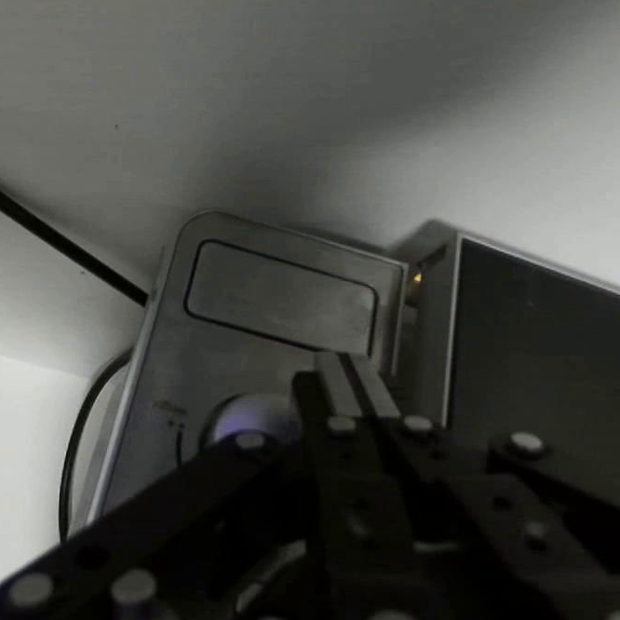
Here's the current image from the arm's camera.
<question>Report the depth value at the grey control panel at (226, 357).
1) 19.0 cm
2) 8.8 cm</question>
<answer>1)</answer>
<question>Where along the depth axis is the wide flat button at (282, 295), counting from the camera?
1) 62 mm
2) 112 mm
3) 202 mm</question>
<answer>3)</answer>
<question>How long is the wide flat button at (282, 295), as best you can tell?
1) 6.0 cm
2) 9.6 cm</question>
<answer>1)</answer>
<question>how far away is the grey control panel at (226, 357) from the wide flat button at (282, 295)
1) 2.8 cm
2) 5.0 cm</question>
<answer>1)</answer>
